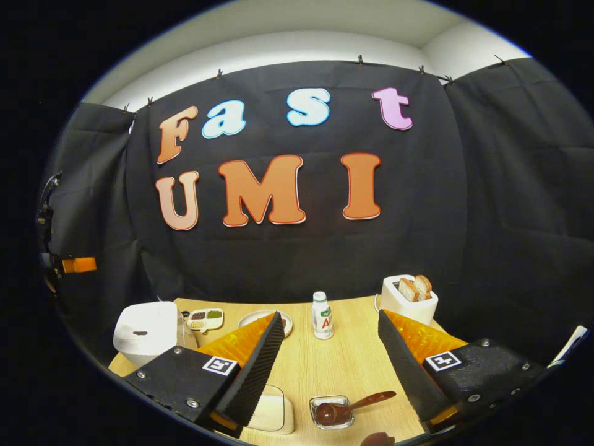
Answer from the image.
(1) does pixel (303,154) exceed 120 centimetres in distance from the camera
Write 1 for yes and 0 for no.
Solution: 0
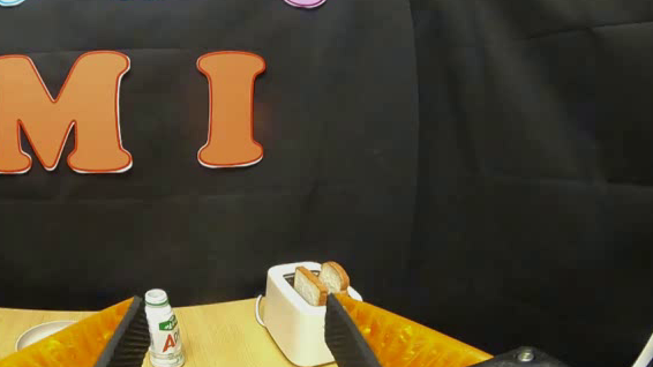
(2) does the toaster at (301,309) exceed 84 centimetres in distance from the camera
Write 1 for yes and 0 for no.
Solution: 0
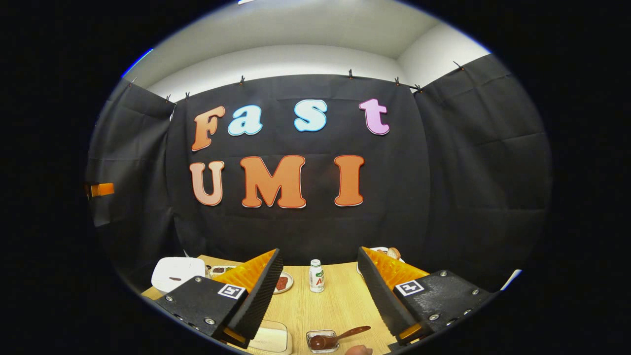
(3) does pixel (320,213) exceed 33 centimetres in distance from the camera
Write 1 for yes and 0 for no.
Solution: 1
